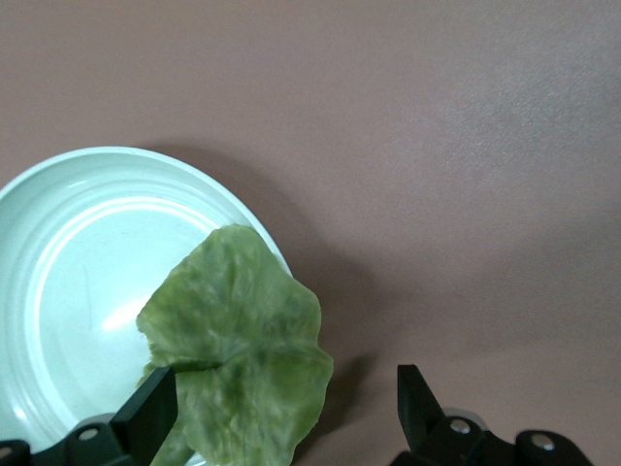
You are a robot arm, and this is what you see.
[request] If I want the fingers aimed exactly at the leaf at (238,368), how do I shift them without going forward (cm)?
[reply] Left 2.1 centimeters / up 0.4 centimeters
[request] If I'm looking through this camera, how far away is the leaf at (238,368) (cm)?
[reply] 15.8 centimeters
